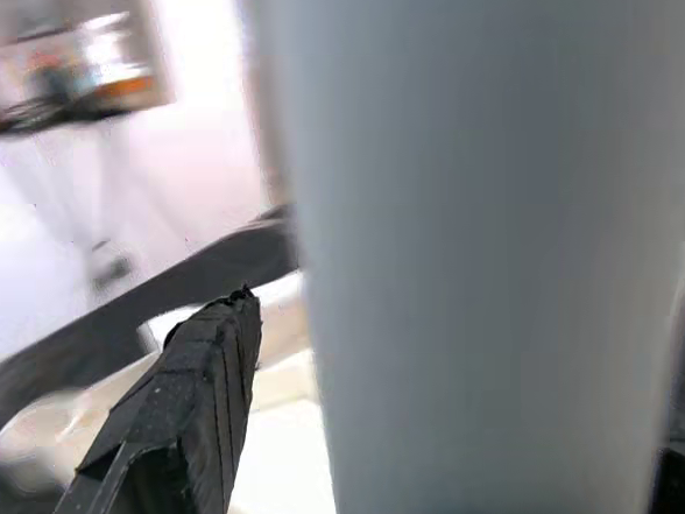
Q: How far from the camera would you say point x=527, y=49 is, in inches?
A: 1.6 inches.
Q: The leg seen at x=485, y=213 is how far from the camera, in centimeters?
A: 4.7 centimeters.
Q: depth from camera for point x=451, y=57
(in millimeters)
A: 42 millimeters.
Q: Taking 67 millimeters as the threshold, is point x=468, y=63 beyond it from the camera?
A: No.
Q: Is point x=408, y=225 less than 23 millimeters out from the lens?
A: No.
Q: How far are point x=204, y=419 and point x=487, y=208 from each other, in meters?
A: 0.049 meters.
